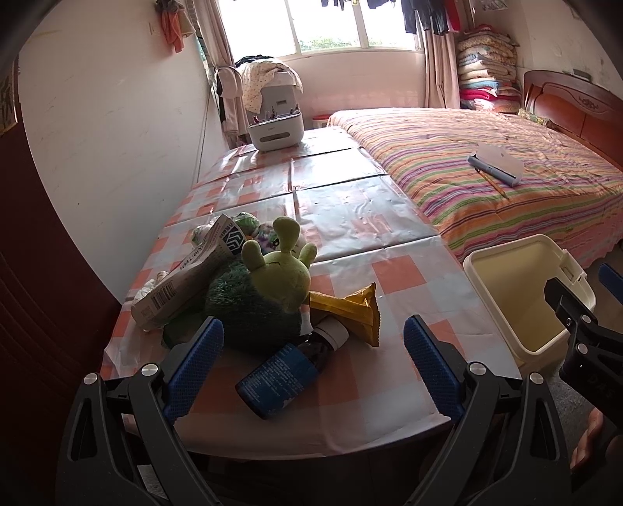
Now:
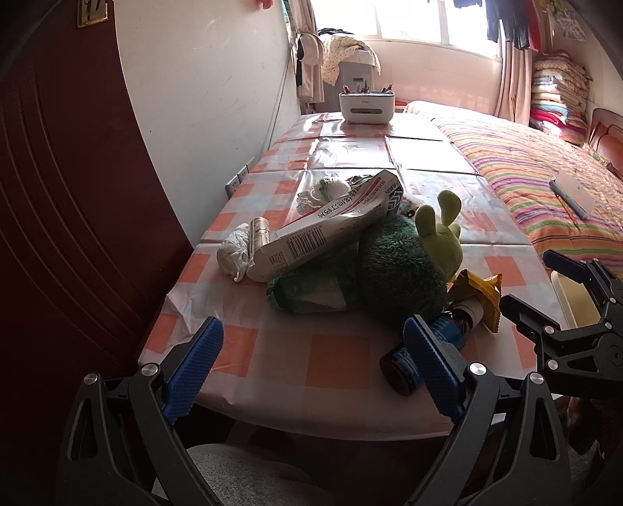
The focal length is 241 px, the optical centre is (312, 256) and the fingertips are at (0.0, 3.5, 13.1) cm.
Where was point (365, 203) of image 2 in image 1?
[207, 250]
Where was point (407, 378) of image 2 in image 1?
[250, 403]
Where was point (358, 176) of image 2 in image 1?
[241, 214]
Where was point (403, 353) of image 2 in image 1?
[245, 382]
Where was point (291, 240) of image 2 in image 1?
[153, 295]
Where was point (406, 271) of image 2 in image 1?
[227, 309]
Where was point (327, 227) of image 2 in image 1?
[176, 279]
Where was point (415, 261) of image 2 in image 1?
[233, 299]
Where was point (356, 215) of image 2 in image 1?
[197, 264]
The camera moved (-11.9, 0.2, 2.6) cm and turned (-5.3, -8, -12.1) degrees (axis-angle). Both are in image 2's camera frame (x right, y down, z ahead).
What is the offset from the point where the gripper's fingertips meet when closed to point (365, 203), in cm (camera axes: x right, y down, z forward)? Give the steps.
In image 1: (207, 250)
Lens distortion: too large to triangulate
Depth by eye: about 21.8 cm
Right of the camera: about 4.9 cm
Down from the camera: about -5.0 cm
Offset = (right, down, depth) - fingertips = (4.9, -5.0, 21.8) - (0.0, 3.5, 13.1) = (4.9, -8.5, 8.7) cm
Between the fingers? no
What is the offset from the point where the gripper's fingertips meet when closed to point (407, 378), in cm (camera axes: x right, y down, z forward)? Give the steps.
In image 1: (250, 403)
Lens distortion: too large to triangulate
Depth by eye: about 15.2 cm
Right of the camera: about 7.0 cm
Down from the camera: about 9.1 cm
Offset = (right, down, depth) - fingertips = (7.0, 9.1, 15.2) - (0.0, 3.5, 13.1) = (7.0, 5.6, 2.1) cm
Between the fingers? no
